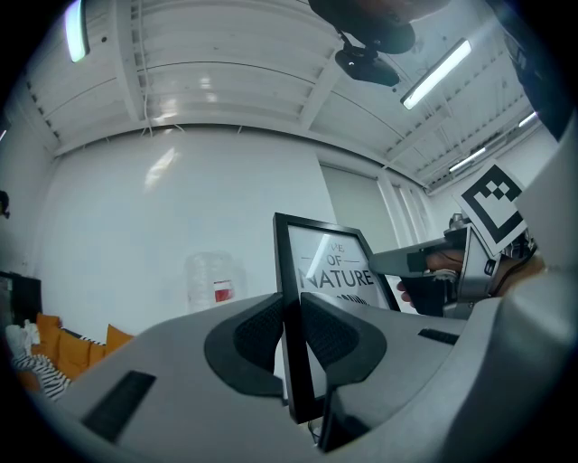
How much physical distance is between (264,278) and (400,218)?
8.379 ft

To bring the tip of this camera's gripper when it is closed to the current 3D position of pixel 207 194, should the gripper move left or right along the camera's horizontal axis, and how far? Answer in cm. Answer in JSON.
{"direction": "left", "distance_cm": 74.1}

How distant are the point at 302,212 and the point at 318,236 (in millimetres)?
1196

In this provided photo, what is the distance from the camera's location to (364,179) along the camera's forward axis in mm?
2326

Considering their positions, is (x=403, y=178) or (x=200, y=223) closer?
(x=200, y=223)

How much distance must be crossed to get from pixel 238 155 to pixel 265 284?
1.332 metres

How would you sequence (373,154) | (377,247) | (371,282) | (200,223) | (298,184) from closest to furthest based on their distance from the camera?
(371,282) → (200,223) → (298,184) → (377,247) → (373,154)

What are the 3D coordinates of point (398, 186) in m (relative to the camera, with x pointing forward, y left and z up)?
(2.873, -2.696, 1.145)

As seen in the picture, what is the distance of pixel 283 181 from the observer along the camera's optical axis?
1.390 meters

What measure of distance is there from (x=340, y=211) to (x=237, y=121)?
170.7 centimetres

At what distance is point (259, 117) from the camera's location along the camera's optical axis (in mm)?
1416

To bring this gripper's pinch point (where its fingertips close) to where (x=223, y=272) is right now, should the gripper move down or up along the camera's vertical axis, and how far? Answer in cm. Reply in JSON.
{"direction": "down", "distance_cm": 16.5}

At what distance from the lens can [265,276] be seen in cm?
99.0

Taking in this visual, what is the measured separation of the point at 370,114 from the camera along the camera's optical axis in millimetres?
1468

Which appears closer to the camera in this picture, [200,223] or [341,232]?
[341,232]

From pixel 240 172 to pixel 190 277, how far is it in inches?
40.63

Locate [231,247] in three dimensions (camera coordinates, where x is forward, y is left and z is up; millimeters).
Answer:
(927, 434, -111)

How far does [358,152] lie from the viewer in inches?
76.81

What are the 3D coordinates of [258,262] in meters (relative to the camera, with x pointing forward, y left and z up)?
(1.011, 0.256, -0.236)

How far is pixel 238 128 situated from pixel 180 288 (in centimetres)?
188.8

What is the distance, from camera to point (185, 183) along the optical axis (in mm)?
1007

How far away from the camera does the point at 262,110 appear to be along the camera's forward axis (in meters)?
1.381

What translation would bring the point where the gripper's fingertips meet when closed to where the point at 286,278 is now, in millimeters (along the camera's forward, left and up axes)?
(9, 13, 12)

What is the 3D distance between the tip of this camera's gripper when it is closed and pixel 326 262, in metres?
0.046

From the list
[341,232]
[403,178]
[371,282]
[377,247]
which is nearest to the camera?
[371,282]

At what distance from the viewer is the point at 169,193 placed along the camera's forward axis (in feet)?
3.028

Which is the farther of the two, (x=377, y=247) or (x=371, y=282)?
(x=377, y=247)
